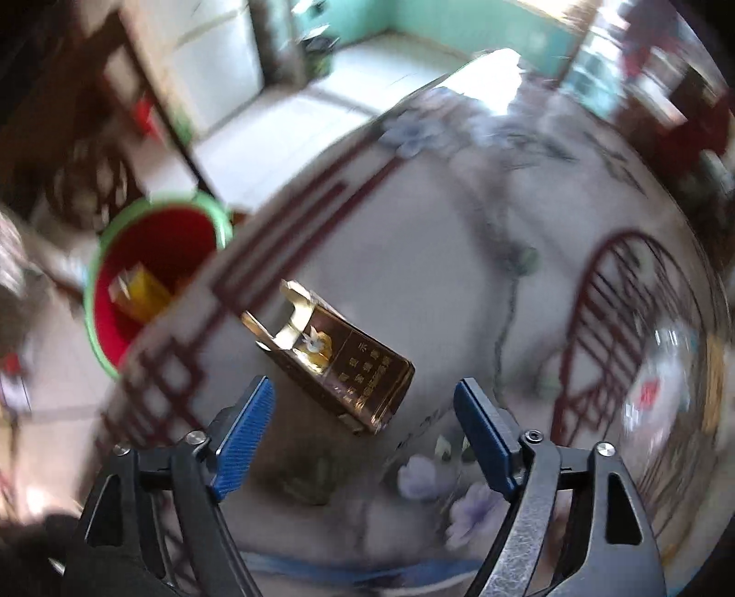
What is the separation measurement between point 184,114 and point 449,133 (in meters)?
1.57

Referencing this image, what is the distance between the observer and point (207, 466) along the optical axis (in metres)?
0.06

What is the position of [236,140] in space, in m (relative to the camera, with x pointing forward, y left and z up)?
(1.171, 0.645, 0.822)

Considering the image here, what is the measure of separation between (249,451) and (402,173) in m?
0.20

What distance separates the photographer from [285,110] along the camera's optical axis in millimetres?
1248

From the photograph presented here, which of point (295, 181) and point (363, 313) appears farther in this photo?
point (295, 181)

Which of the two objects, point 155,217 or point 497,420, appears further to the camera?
point 155,217

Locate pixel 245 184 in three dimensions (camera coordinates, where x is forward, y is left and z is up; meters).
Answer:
(1.086, 0.516, 0.512)

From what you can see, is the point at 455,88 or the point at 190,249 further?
the point at 190,249

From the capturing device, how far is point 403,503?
13.7 centimetres

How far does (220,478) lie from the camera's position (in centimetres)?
6.0

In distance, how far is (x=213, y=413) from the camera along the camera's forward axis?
14.7cm

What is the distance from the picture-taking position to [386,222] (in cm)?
18.8

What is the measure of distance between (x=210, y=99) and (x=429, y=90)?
1439 mm

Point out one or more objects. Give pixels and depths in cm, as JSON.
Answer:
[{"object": "dark gold carton", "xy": [340, 363], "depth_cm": 12.8}]

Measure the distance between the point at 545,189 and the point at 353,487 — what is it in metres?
0.29

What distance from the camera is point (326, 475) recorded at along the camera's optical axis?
0.14 meters

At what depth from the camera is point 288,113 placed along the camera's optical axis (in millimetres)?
1239
